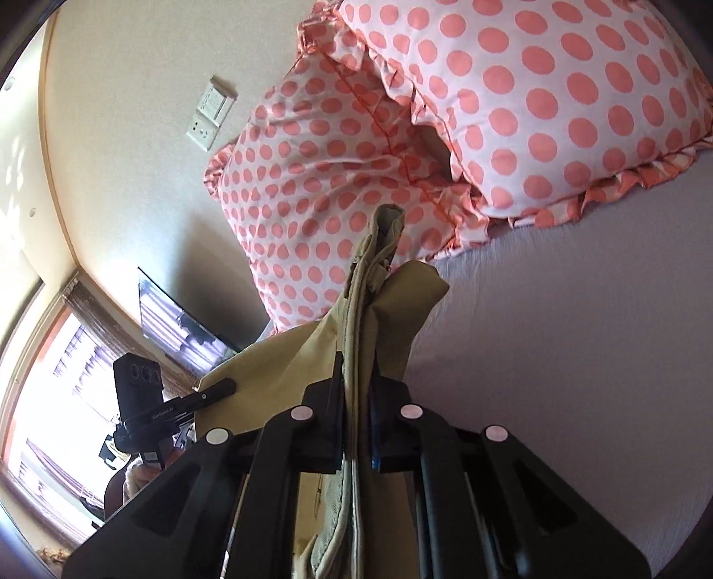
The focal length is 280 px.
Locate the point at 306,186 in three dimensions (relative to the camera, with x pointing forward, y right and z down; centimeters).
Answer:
(40.9, -7.9, -16.3)

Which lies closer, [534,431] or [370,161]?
[534,431]

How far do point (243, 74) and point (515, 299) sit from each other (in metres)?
0.57

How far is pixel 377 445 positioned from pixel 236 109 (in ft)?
1.99

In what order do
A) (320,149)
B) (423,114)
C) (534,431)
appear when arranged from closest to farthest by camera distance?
(534,431), (423,114), (320,149)

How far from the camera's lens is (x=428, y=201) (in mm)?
354

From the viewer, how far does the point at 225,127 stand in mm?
473

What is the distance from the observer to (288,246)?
448mm

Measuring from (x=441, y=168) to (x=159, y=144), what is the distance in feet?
2.40

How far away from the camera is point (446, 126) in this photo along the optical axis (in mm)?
275

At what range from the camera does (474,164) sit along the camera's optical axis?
25.3 cm

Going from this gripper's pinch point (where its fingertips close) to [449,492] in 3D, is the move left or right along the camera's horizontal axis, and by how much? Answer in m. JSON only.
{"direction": "right", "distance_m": 0.020}

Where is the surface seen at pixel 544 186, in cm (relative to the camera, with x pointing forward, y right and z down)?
(19.9, 17.6, -9.6)

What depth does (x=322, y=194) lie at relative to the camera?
406 mm

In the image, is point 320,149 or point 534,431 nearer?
point 534,431

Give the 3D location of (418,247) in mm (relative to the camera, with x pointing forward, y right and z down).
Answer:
(344, 80, -55)

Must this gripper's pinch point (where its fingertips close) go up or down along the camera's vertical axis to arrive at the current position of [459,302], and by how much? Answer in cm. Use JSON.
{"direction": "up", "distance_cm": 2.4}

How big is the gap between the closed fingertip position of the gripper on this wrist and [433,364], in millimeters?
125

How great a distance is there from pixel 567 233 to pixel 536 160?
7.2 cm

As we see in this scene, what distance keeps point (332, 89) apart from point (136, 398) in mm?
481

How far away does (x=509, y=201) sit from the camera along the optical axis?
9.29 inches

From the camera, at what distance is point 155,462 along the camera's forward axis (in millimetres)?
202

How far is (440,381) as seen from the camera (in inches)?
8.33

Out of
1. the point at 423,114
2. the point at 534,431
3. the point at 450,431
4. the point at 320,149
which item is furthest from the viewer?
the point at 320,149

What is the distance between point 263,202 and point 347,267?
20.8 cm

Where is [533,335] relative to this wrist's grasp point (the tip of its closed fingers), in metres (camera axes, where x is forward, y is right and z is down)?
(0.040, 0.129, -0.003)

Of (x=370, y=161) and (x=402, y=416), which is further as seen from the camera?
(x=370, y=161)
